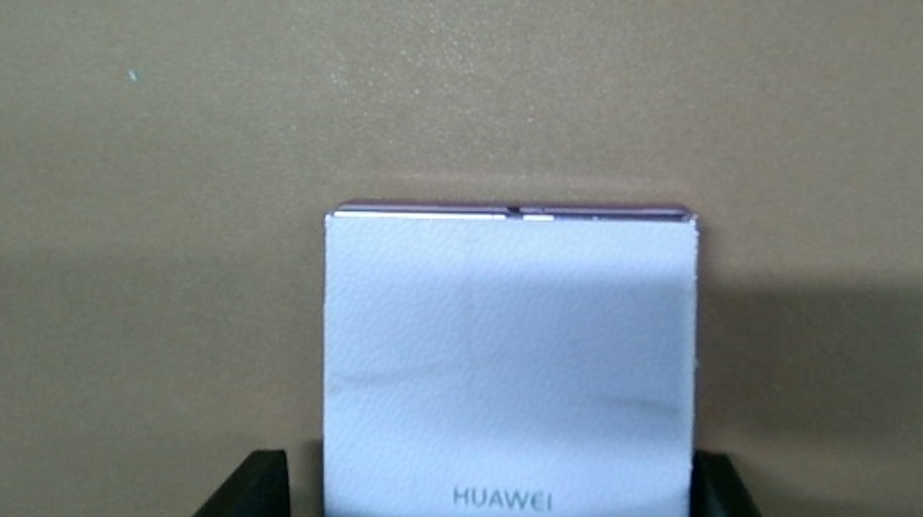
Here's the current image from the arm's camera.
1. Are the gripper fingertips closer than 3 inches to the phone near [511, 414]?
yes
